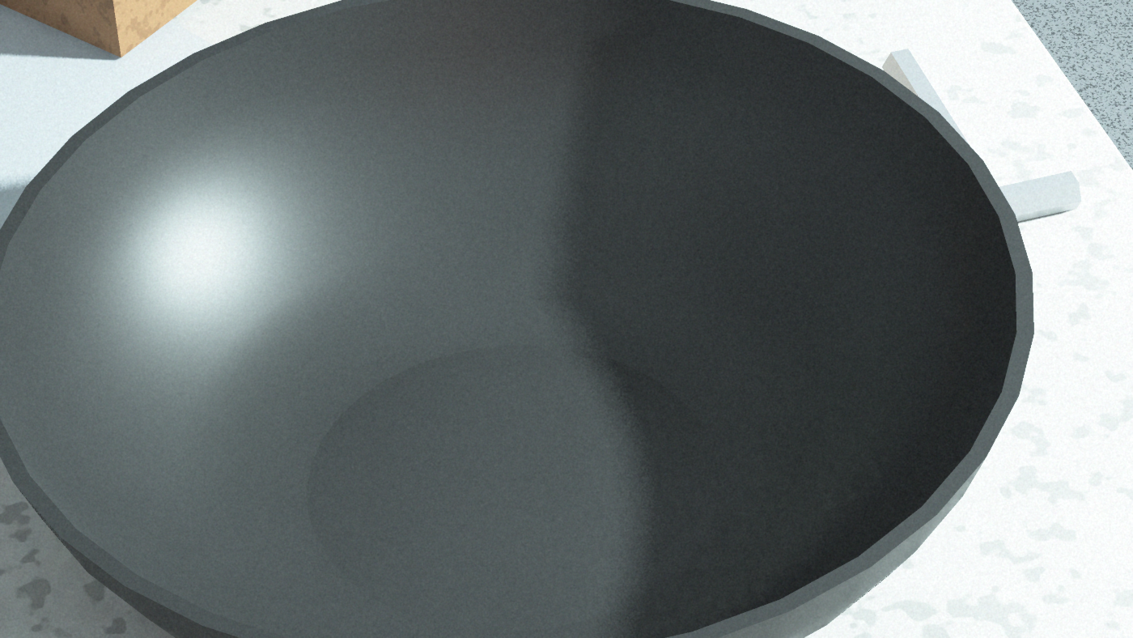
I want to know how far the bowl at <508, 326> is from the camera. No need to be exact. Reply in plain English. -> The distance from the camera to the bowl at <508, 326> comes out to 0.67 metres.
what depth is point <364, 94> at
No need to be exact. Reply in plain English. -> Seen from the camera, point <364, 94> lies at a depth of 0.67 metres.
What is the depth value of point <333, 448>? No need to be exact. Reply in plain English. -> Point <333, 448> sits 0.64 metres from the camera.
